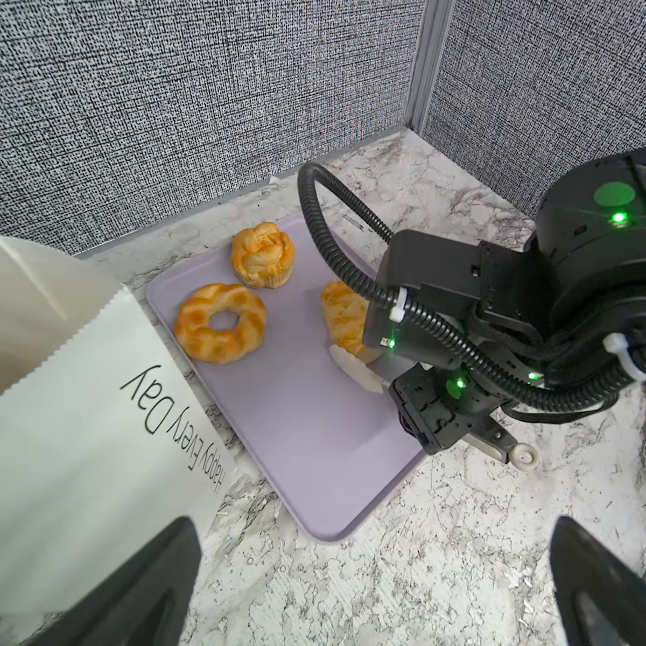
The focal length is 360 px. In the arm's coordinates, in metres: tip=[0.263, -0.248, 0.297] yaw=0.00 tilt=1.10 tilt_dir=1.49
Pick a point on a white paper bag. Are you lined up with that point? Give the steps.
White paper bag: at (98, 456)
Spot straight below the gripper: (318, 589)
Offset right in the image: about -0.113 m
Offset up in the image: about 0.040 m
Image right, in the arm's axes = (cos(yaw), sin(yaw)) = (cos(0.00), sin(0.00)) = (1.000, 0.000)
Image up, in the arm's axes = (-sin(yaw), cos(yaw)) = (0.000, 1.000)
Move = offset right * image right + offset up * image up = -0.113 * (1.000, 0.000) + 0.040 * (0.000, 1.000) = (-0.113, 0.040) m
New position = tip + move = (0.263, -0.248) + (-0.113, 0.040) = (0.150, -0.208) m
Distance to move = sqrt((-0.113)^2 + 0.040^2) = 0.120 m
Lined up (within 0.02 m)? 0.120 >= 0.02, so no
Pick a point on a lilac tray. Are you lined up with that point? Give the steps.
Lilac tray: at (324, 438)
Spot straight below the gripper: (318, 589)
Offset right in the image: about -0.003 m
Offset up in the image: about 0.128 m
Image right, in the arm's axes = (cos(yaw), sin(yaw)) = (cos(0.00), sin(0.00)) = (1.000, 0.000)
Image up, in the arm's axes = (-sin(yaw), cos(yaw)) = (0.000, 1.000)
Move = offset right * image right + offset up * image up = -0.003 * (1.000, 0.000) + 0.128 * (0.000, 1.000) = (-0.003, 0.128) m
New position = tip + move = (0.263, -0.248) + (-0.003, 0.128) = (0.260, -0.120) m
Distance to move = sqrt((-0.003)^2 + 0.128^2) = 0.128 m
Lined up (within 0.02 m)? 0.128 >= 0.02, so no
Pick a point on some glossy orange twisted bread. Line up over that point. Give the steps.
Glossy orange twisted bread: at (264, 247)
Spot straight below the gripper: (318, 589)
Offset right in the image: about -0.099 m
Offset up in the image: about 0.344 m
Image right, in the arm's axes = (cos(yaw), sin(yaw)) = (cos(0.00), sin(0.00)) = (1.000, 0.000)
Image up, in the arm's axes = (-sin(yaw), cos(yaw)) = (0.000, 1.000)
Move = offset right * image right + offset up * image up = -0.099 * (1.000, 0.000) + 0.344 * (0.000, 1.000) = (-0.099, 0.344) m
New position = tip + move = (0.263, -0.248) + (-0.099, 0.344) = (0.164, 0.096) m
Distance to move = sqrt((-0.099)^2 + 0.344^2) = 0.358 m
Already lined up (within 0.02 m)? 0.358 >= 0.02, so no
